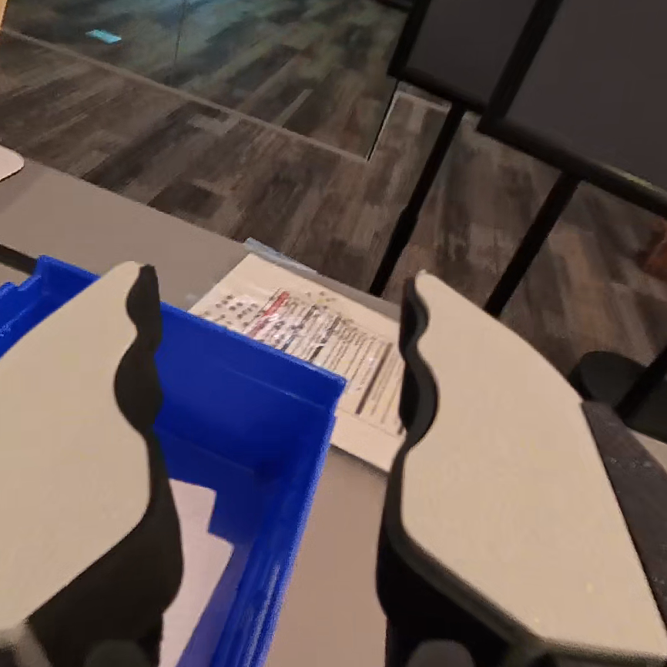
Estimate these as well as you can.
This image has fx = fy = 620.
Query: How far is the spot at pixel <333, 43> from where the picture was taken?
Result: About 4.52 m
Query: dist the spot at pixel <333, 43> to the spot at pixel <331, 221>?
Result: About 2.77 m
Query: The spot at pixel <345, 577> is it farther from camera than the spot at pixel <648, 277>?
Result: No
Query: Work out how far the spot at pixel <331, 221> is from the camera's viewpoint.
Result: About 2.34 m
Query: Could you tell me how far apart the spot at pixel <345, 577> and the spot at pixel <648, 277> really are?
Result: About 2.83 m
Query: Is it the spot at pixel <419, 34> or the spot at pixel <157, 193> that's farther from the camera?
Result: The spot at pixel <157, 193>
Query: What's the length of the vector from the spot at pixel <419, 34> to the spot at pixel <393, 353>?
Result: About 0.60 m
Query: So is the spot at pixel <393, 353> further from the camera than 0.4 m, would you say?
Result: Yes
